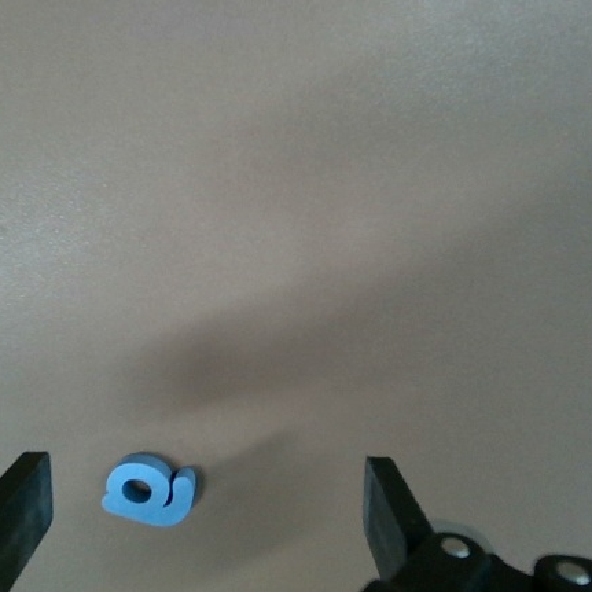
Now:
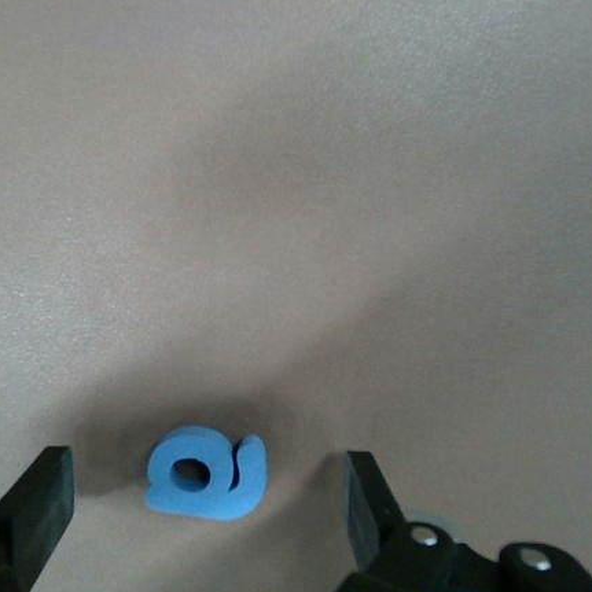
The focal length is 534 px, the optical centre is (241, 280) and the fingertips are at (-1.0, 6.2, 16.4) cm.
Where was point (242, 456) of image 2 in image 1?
[176, 483]
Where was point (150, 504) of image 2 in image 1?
[105, 508]
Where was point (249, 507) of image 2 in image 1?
[177, 519]
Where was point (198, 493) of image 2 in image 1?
[141, 505]
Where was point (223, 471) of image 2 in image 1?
[161, 492]
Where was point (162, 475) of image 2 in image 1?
[116, 489]
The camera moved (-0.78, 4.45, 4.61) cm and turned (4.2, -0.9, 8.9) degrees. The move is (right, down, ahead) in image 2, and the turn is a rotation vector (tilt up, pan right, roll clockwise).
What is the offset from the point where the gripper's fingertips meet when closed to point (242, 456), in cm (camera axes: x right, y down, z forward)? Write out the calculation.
Match in image 1: (176, 483)
Lens distortion: small
Corrected for the turn = (176, 483) rotated by (-4.2, 0.9, -8.9) degrees = (219, 536)
Shift in y = 536 - 456 = 80 px
Pixels from centre = 536 - 280 = 256 px
Depth = (focal length × move down - pixels from centre × move ahead) / shift = (534 × 4.45 - 256 × 4.61) / 80 = (2376.3 - 1180.16) / 80 = 1196.14 / 80 = 15.0 cm
Right of the camera = (x - centre x) × depth / focal length = (242 - 241) × 15.0 / 534 = 0.0 cm
Down from the camera = (y - centre y) × depth / focal length = (456 - 280) × 15.0 / 534 = 4.9 cm
From the fingertips = (right, down, depth) - fingertips = (0.0, 4.9, 15.0) - (-1.0, 6.2, 16.4) = (1.0, -1.3, -1.4) cm
Would the fingertips close on that exact spot? maybe
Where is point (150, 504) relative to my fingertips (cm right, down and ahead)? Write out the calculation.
Match in image 1: (105, 508)
Lens distortion: small
Corrected for the turn = (105, 508) rotated by (-4.2, 0.9, -8.9) degrees = (150, 573)
Shift in y = 573 - 504 = 69 px
Pixels from centre = 573 - 280 = 293 px
Depth = (focal length × move down - pixels from centre × move ahead) / shift = (534 × 4.45 - 293 × 4.61) / 69 = (2376.3 - 1350.73) / 69 = 1025.57 / 69 = 14.9 cm
Right of the camera = (x - centre x) × depth / focal length = (150 - 241) × 14.9 / 534 = -2.5 cm
Down from the camera = (y - centre y) × depth / focal length = (504 - 280) × 14.9 / 534 = 6.3 cm
From the fingertips = (right, down, depth) - fingertips = (-2.5, 6.3, 14.9) - (-1.0, 6.2, 16.4) = (-1.5, 0.1, -1.5) cm
Would the fingertips close on that exact spot? yes
